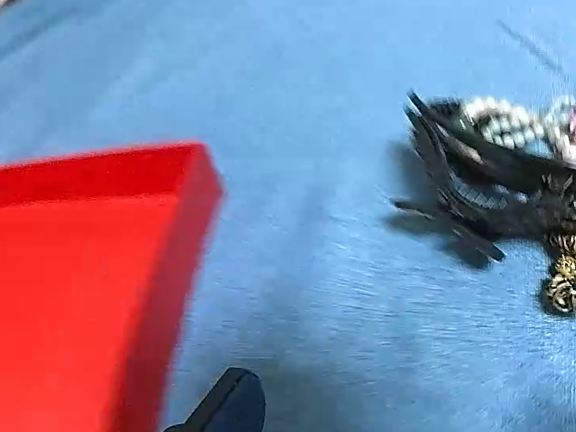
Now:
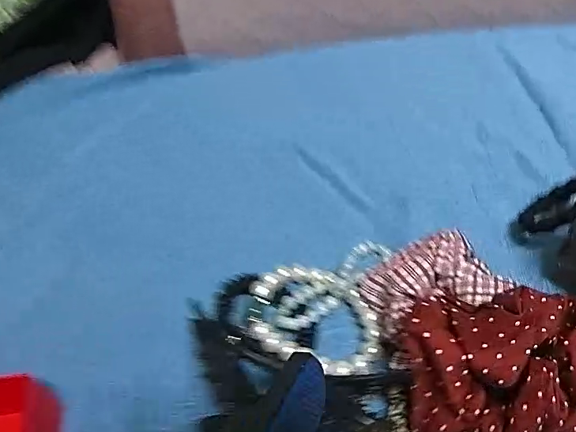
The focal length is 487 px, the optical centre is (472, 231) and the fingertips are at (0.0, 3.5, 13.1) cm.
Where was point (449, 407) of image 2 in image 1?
out of view
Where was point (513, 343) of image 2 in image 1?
out of view
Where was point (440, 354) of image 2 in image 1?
out of view
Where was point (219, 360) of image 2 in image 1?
[430, 153]
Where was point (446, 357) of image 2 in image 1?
out of view
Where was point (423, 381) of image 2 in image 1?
out of view
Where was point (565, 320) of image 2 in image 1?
out of view
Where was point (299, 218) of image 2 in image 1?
[498, 73]
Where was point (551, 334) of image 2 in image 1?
out of view
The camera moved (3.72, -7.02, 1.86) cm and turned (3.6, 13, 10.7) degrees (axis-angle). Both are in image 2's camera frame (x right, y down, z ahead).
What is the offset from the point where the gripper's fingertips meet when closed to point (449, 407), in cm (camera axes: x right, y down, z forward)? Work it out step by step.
In image 1: out of view, so can't triangulate
Depth ≈ 18.0 cm
Right of the camera ≈ -0.9 cm
Down from the camera ≈ 6.8 cm
Offset = (right, down, depth) − fingertips = (-0.9, 6.8, 18.0) − (0.0, 3.5, 13.1) = (-0.9, 3.3, 4.9) cm
Would the fingertips close on that exact spot? no
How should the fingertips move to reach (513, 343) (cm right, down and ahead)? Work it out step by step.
In image 1: out of view, so can't triangulate
Depth ≈ 18.3 cm
Right of the camera = (x − centre x) × depth ÷ focal length = (513 − 472) × 18.3 ÷ 487 = 1.5 cm
Down from the camera = (y − centre y) × depth ÷ focal length = (343 − 231) × 18.3 ÷ 487 = 4.2 cm
Offset = (right, down, depth) − fingertips = (1.5, 4.2, 18.3) − (0.0, 3.5, 13.1) = (1.5, 0.7, 5.2) cm
Would the fingertips close on that exact spot? no
